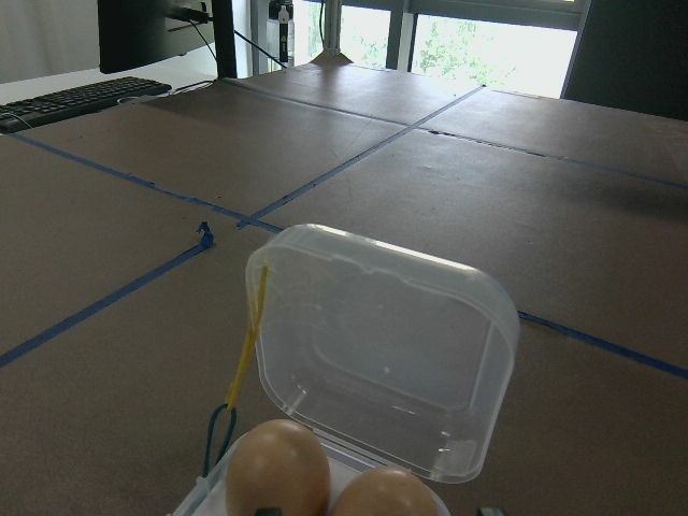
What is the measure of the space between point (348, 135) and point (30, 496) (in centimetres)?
60.5

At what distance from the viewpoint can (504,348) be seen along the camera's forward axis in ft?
0.58

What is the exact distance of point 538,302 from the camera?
0.40 m

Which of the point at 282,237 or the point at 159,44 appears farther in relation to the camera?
the point at 159,44

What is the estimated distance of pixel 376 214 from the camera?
0.52m

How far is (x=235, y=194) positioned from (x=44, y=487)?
1.159 feet

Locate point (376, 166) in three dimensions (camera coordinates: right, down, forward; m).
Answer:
(0.041, -0.121, 0.639)

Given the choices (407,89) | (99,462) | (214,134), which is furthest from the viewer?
(407,89)

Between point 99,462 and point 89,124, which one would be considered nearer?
point 99,462

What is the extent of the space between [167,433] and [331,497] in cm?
11.6

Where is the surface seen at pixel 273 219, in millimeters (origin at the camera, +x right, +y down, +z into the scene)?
(-70, -41, 496)

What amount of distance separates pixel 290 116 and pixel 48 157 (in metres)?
0.36

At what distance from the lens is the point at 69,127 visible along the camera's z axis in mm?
696

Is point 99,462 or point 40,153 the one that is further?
point 40,153

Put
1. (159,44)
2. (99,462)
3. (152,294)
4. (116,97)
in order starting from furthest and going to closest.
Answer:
1. (116,97)
2. (159,44)
3. (152,294)
4. (99,462)

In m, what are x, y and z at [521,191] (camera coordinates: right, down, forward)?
(0.213, -0.083, 0.601)

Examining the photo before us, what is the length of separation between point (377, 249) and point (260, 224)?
1.074 ft

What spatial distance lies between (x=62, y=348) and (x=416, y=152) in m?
0.51

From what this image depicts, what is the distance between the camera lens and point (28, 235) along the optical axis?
440 millimetres

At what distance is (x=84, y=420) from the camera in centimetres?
27.5

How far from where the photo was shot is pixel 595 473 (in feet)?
0.88

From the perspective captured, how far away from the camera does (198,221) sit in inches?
18.94

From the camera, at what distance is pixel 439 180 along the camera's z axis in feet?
2.01
